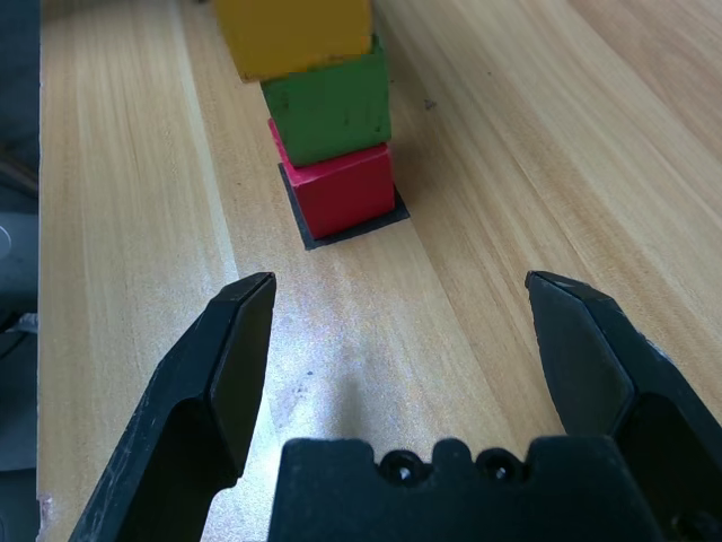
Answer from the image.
Q: For this image, is the camera closer to point column 563, row 70 or not, when compared with point column 508, row 416? (yes/no)
A: No.
Q: Measure how far point column 563, row 70 and point column 508, row 416 are from each other. Tell me briefly.
A: That's roughly 18.3 cm.
Q: What depth would a depth sensor at the camera report for point column 589, row 410? Tell me briefly.
A: 8.9 cm from the camera.
Q: Please estimate how far point column 570, row 410 lies from point column 527, row 383. Tell me briefly.
A: 6.5 cm or so.
Q: What depth would a depth sensor at the camera report for point column 260, row 176? Tell me briefly.
A: Around 21.9 cm.
Q: distance camera point column 570, row 410
Tell me briefly.
A: Roughly 9.8 cm from the viewpoint.
Q: What distance is there between point column 589, row 410 and point column 260, row 176? Tell me briefly.
A: That's roughly 17.7 cm.
